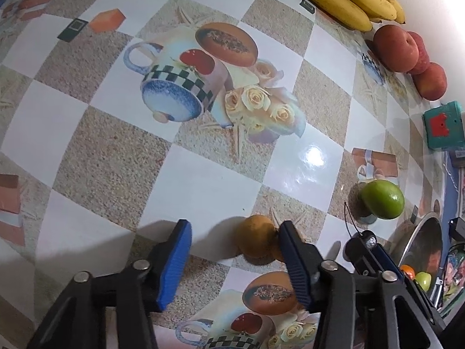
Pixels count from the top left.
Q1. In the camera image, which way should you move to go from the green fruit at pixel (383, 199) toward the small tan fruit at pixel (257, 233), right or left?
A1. left

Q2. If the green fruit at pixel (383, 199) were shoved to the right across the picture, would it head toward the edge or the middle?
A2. the edge

